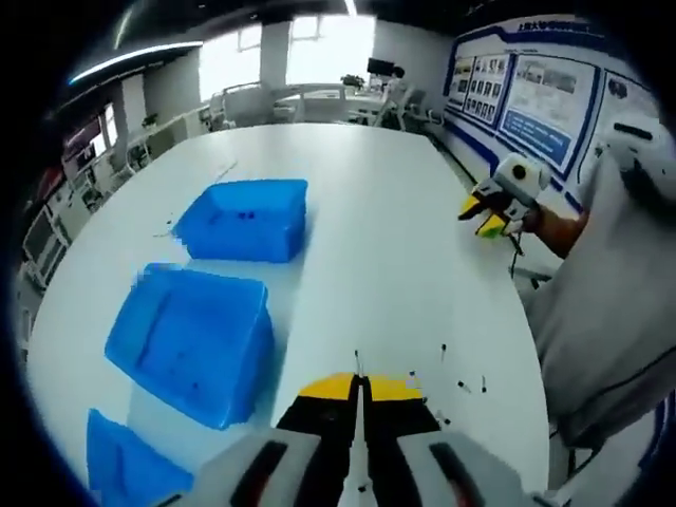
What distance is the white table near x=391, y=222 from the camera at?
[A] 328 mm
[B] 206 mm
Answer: [A] 328 mm
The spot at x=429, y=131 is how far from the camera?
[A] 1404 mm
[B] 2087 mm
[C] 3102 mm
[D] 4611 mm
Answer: [C] 3102 mm
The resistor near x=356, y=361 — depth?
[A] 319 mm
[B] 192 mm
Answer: [B] 192 mm
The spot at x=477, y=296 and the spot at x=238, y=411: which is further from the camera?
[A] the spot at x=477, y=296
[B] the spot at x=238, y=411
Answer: [A] the spot at x=477, y=296
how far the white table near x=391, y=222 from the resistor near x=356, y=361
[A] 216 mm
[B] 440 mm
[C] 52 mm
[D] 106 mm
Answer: [A] 216 mm
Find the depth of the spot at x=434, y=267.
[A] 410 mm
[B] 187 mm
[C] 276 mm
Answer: [C] 276 mm
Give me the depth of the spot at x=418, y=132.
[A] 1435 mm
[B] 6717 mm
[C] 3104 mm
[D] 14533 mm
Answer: [C] 3104 mm
